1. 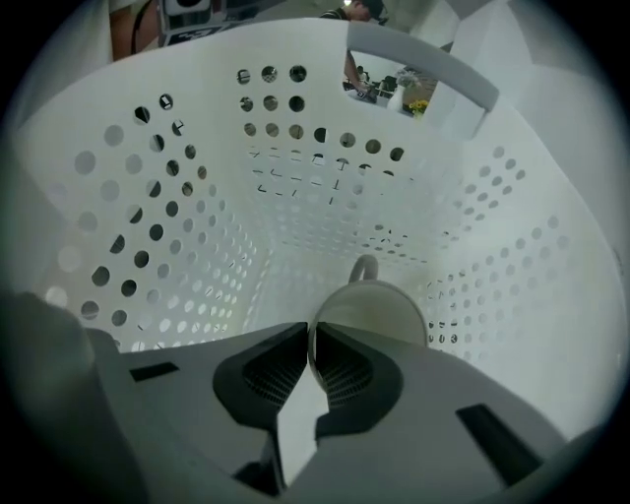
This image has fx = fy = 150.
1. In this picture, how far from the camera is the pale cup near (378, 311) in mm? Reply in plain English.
Roughly 125 millimeters from the viewpoint.
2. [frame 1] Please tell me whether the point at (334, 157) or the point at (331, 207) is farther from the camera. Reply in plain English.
The point at (331, 207) is further.
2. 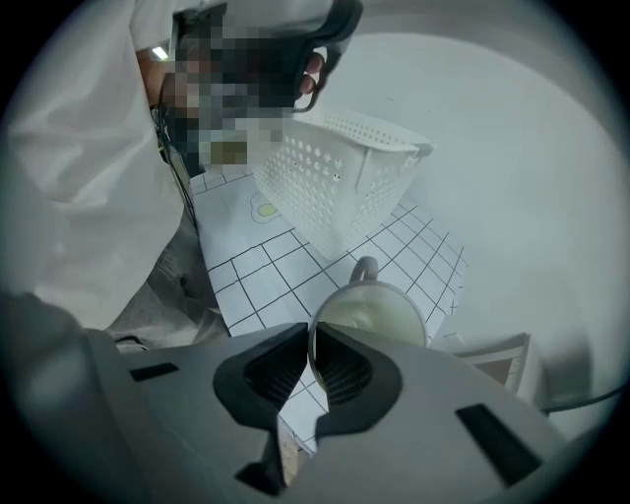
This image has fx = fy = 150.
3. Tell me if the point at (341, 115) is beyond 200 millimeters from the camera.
Yes
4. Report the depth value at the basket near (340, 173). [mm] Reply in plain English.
Its depth is about 140 millimeters.
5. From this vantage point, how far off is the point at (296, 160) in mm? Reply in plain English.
The camera is 182 millimeters from the point at (296, 160).
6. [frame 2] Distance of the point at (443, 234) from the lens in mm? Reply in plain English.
Its depth is about 368 millimeters.
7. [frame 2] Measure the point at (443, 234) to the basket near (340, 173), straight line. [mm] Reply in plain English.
Estimated: 437 millimeters.
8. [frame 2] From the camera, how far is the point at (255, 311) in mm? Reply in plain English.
That's 219 millimeters.
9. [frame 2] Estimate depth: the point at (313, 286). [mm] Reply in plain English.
It's roughly 252 millimeters from the lens.
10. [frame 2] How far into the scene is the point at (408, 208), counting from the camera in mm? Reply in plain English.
417 millimeters.
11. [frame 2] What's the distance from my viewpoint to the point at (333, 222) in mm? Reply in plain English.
About 202 millimeters from the camera.
